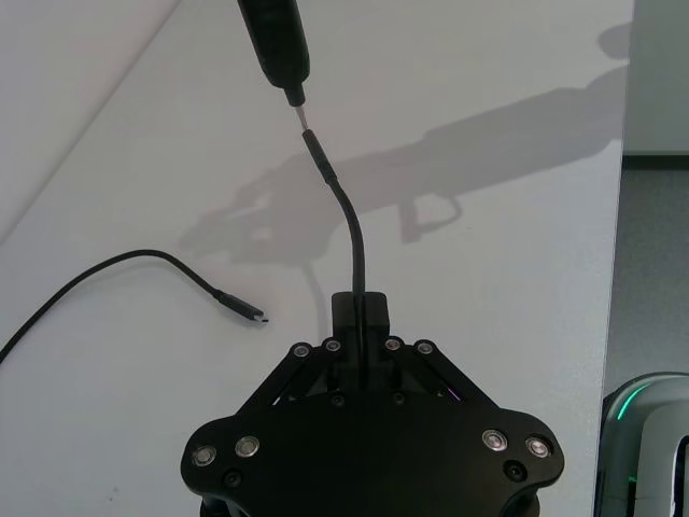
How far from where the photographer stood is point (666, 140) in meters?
1.092

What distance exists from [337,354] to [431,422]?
1.86 inches

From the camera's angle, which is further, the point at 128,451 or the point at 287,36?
the point at 128,451

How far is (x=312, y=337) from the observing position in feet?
0.745

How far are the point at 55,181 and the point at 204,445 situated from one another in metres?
0.362

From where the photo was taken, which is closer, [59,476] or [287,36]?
[287,36]

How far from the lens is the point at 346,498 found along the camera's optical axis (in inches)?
3.57

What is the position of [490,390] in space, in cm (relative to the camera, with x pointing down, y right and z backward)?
(6.3, 6.6, -19.3)

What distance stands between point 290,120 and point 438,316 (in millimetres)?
224

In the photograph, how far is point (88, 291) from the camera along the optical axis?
27.8 cm

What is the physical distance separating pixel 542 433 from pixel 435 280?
0.132 m

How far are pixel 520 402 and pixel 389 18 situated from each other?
1.324 feet

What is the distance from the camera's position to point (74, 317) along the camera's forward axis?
26.7 centimetres

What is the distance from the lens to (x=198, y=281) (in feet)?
0.850

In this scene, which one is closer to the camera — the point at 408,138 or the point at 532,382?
the point at 532,382

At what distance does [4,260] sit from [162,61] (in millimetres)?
280

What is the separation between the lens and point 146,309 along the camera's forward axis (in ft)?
0.851

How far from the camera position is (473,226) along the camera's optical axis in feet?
0.821

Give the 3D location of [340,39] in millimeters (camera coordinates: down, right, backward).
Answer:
(-219, -6, -436)

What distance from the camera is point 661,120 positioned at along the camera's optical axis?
1052mm

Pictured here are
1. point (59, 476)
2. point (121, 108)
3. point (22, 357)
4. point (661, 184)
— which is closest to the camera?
point (59, 476)

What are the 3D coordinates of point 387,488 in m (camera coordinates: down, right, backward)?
(0.052, 0.009, -0.093)

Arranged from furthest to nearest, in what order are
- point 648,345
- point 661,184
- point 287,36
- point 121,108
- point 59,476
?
point 661,184
point 648,345
point 121,108
point 59,476
point 287,36
